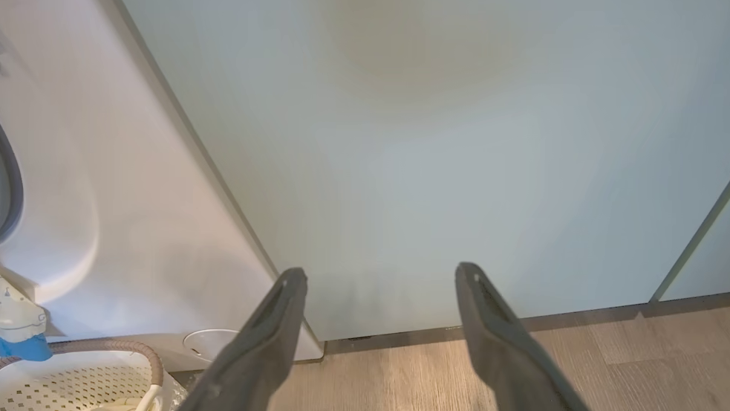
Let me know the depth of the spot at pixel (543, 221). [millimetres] 315 mm
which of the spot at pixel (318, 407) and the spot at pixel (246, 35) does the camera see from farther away the spot at pixel (318, 407)
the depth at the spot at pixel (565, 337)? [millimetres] 486 mm
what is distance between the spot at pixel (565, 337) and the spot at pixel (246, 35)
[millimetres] 532 mm
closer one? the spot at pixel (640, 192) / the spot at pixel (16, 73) the spot at pixel (16, 73)
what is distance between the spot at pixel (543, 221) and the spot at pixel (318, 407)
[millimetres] 386 mm
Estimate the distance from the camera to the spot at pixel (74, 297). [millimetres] 382 mm
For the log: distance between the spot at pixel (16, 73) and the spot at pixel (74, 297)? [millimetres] 249 mm
